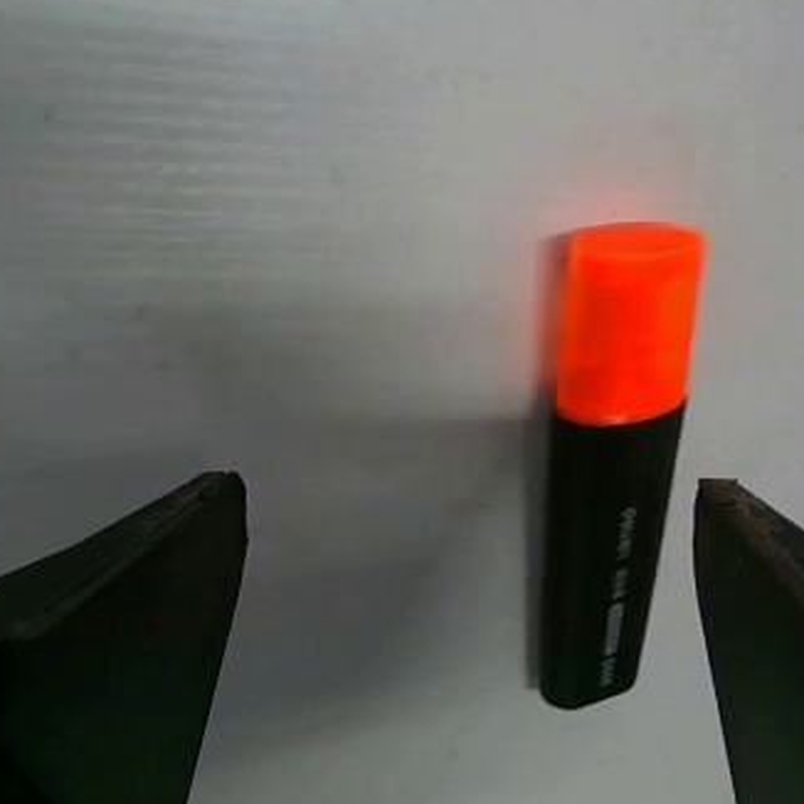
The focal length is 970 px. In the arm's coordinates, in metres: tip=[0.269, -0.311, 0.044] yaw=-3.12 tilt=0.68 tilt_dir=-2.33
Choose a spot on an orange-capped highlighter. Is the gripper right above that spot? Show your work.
Orange-capped highlighter: at (630, 282)
Going straight down, the gripper lands at: (390, 426)
Offset right in the picture: about 0.039 m
Offset up in the picture: about 0.025 m
Picture right, in the arm's axes = (cos(yaw), sin(yaw)) = (cos(-3.12), sin(-3.12)) = (-1.000, -0.022)
Picture up, in the arm's axes = (-sin(yaw), cos(yaw)) = (0.022, -1.000)
Move = offset right * picture right + offset up * picture up = 0.039 * (-1.000, -0.022) + 0.025 * (0.022, -1.000) = (-0.038, -0.026) m
Goal = tip + move = (0.269, -0.311) + (-0.038, -0.026) = (0.231, -0.337) m
Length of the move = sqrt((-0.038)^2 + (-0.026)^2) = 0.046 m
Lined up (within 0.02 m)? 0.046 >= 0.02, so no
